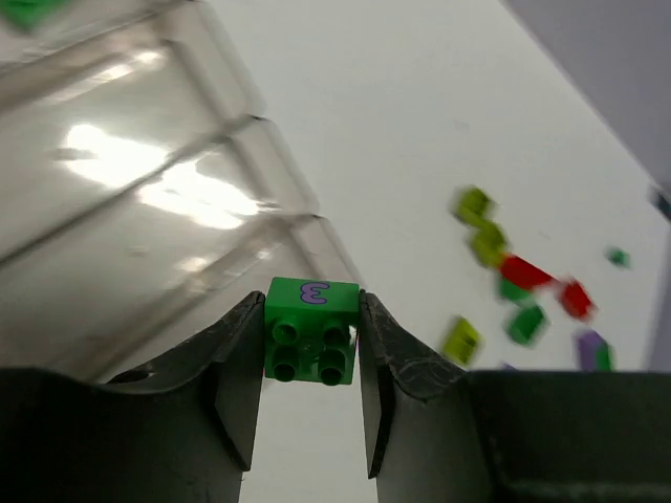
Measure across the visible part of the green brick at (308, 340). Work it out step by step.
Physical span ≈ 3.5 cm
Edge pixels: (305, 380), (314, 280)
Apparent span = √((314 - 305)² + (380 - 280)²) = 100 px
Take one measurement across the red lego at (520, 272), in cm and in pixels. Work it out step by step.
Physical span ≈ 4.8 cm
Edge pixels: (503, 263), (541, 285)
Apparent span = √((541 - 503)² + (285 - 263)²) = 44 px
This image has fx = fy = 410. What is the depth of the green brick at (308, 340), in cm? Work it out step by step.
Distance from the camera = focal length · physical span / apparent span = 410 · 3.5 / 100 = 14.3 cm
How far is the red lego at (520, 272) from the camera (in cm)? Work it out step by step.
Distance from the camera = focal length · physical span / apparent span = 410 · 4.8 / 44 = 44.7 cm
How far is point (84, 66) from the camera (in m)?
0.271
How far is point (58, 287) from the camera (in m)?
0.271
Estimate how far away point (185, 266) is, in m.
0.312
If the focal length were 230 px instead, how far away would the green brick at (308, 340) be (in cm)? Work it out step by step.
Distance from the camera = focal length · physical span / apparent span = 230 · 3.5 / 100 = 8.1 cm
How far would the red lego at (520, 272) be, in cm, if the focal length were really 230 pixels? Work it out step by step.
Distance from the camera = focal length · physical span / apparent span = 230 · 4.8 / 44 = 25.1 cm
